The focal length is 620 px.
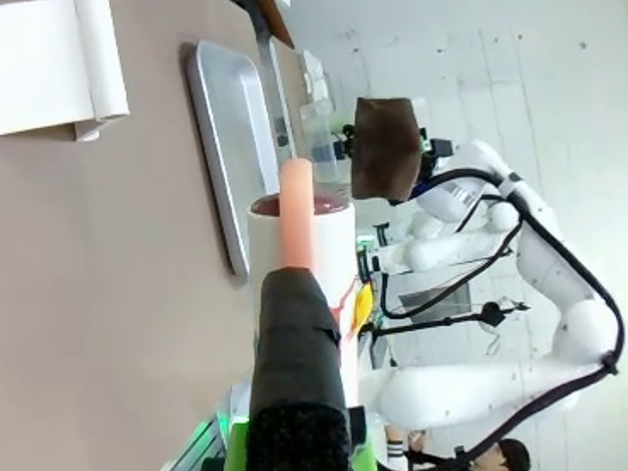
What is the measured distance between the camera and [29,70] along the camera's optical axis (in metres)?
0.425

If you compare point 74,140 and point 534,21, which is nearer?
point 74,140

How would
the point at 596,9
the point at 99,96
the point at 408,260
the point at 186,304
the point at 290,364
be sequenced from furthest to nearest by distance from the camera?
1. the point at 596,9
2. the point at 408,260
3. the point at 186,304
4. the point at 99,96
5. the point at 290,364

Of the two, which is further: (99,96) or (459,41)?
(459,41)

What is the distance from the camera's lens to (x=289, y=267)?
174mm

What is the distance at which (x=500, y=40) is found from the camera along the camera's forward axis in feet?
13.155

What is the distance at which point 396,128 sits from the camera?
3.191 feet

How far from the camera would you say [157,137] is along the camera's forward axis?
71.0 cm

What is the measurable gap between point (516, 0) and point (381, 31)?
98.0 cm

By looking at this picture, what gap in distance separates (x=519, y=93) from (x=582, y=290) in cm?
330.2

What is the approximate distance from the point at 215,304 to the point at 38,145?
1.242 ft

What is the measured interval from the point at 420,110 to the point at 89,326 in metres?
3.899

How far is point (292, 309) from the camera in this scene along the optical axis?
0.148 m

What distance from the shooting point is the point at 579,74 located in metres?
3.896

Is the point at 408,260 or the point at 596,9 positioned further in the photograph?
the point at 596,9

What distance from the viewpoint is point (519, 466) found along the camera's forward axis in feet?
9.073

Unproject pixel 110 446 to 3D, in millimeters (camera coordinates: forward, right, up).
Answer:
(504, -177, -185)

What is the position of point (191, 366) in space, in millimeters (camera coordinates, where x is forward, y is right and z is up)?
(702, -141, -152)

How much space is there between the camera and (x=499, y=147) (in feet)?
13.417

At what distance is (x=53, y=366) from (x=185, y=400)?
0.241m

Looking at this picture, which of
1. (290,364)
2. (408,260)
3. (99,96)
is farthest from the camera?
(408,260)

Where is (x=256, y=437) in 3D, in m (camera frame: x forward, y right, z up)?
(0.111, -0.010, -0.038)

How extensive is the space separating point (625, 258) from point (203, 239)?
3864 mm
